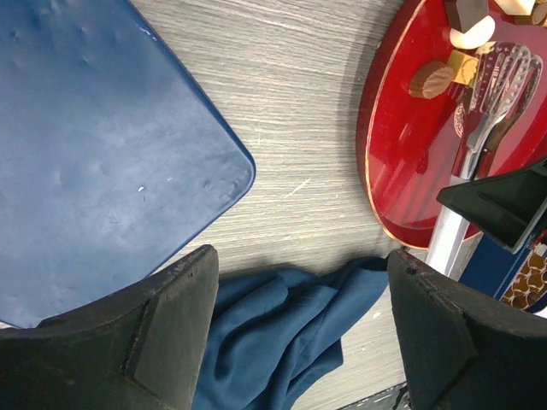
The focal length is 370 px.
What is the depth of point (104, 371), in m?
0.066
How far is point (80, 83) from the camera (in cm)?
18.4
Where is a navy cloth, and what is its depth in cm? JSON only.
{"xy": [285, 309], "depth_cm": 31.9}
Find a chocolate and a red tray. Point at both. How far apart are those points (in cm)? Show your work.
Chocolate: pixel (432, 80), depth ≈ 28.7 cm
Red tray: pixel (407, 144), depth ≈ 33.0 cm
Offset across the image ≈ 4.4 cm
Depth offset = 33.0 - 28.7 = 4.3 cm
Straight-line distance = √(offset across the image² + depth offset²) = √(4.4² + 4.3²) = 6.2 cm
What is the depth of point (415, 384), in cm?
11.0
